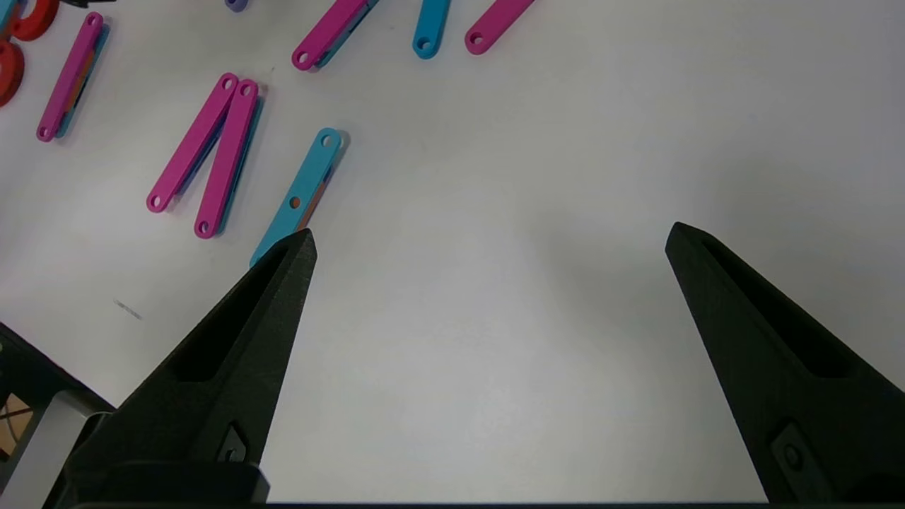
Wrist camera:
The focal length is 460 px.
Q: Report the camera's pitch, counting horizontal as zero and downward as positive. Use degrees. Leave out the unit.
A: 71
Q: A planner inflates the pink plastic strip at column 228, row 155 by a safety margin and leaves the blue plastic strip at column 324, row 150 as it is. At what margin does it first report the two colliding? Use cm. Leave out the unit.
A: 4.4
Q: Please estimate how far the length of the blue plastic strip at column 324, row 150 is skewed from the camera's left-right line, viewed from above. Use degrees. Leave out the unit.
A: 60
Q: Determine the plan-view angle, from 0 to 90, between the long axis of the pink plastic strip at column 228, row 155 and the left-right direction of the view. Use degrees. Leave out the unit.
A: 73
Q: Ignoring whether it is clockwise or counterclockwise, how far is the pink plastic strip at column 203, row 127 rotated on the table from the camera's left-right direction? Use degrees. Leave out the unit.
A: 53
